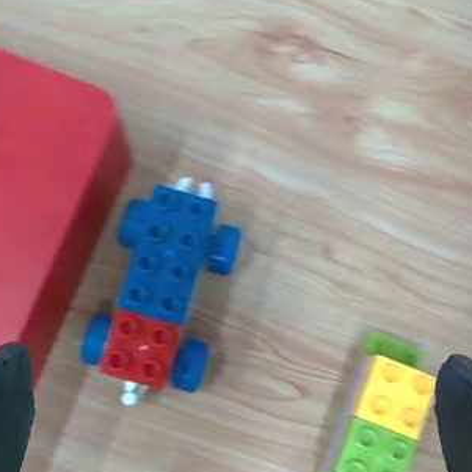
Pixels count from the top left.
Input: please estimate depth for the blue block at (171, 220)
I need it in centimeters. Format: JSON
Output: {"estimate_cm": 32.7}
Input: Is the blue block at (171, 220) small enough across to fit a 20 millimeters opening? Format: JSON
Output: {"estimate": false}
